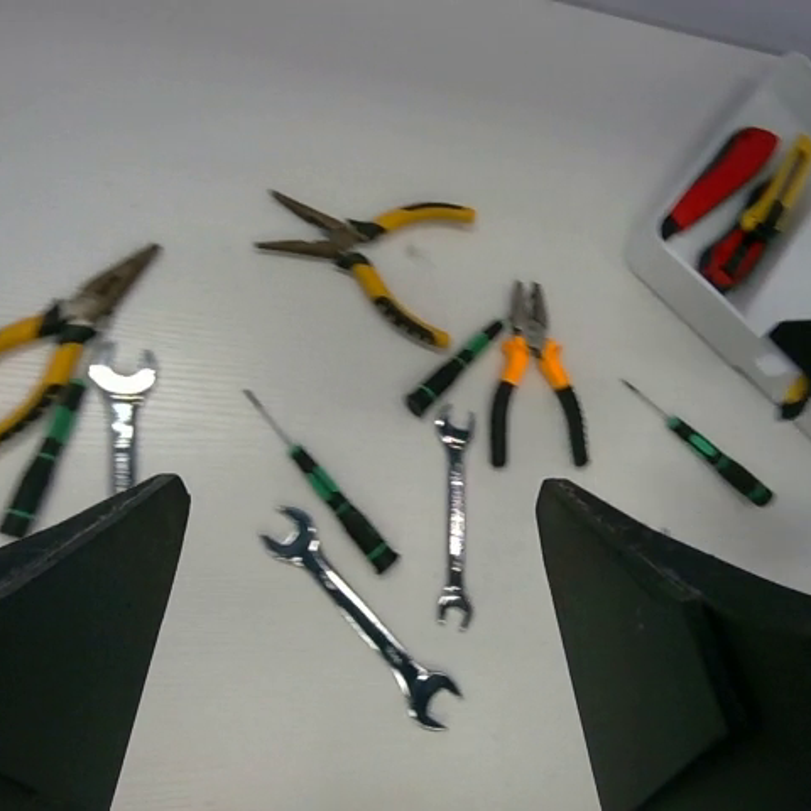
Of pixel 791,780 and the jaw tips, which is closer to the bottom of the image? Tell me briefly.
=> Pixel 791,780 is nearer the bottom of the image than the jaw tips.
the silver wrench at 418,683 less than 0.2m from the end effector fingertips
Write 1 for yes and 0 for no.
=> 0
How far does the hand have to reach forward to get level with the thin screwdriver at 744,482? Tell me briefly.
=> Looks like 0.196m.
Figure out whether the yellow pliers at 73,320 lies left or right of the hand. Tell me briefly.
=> Left, that's it.
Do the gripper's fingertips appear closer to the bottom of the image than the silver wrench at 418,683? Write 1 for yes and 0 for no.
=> 0.
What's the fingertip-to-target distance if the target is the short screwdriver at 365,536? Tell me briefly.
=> The short screwdriver at 365,536 is 0.269m away.
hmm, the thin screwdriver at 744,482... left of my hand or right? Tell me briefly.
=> Going by the photo, right.
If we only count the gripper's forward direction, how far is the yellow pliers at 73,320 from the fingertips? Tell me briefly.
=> The yellow pliers at 73,320 is 0.214m ahead.
